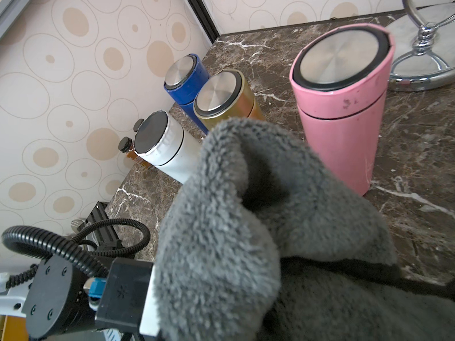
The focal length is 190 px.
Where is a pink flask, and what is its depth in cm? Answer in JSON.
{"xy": [341, 67], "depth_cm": 13.7}
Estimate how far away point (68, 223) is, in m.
0.66
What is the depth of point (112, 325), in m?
0.10
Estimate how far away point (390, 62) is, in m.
0.13
